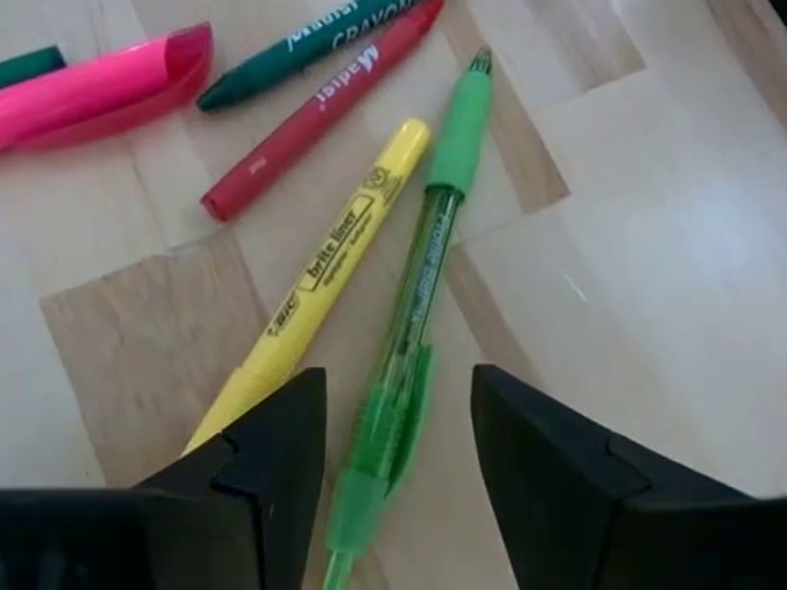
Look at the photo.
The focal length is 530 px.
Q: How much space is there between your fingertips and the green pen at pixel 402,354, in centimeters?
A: 1.4 centimeters
